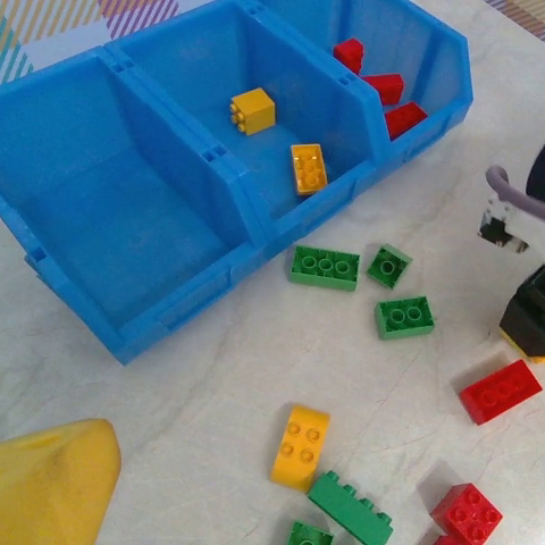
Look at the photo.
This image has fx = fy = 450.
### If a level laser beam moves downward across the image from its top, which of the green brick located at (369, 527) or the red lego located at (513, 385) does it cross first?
The red lego

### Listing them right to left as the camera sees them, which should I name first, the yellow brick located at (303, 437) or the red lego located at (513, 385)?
The red lego

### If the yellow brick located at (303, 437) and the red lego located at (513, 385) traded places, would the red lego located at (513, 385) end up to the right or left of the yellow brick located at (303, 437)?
Left

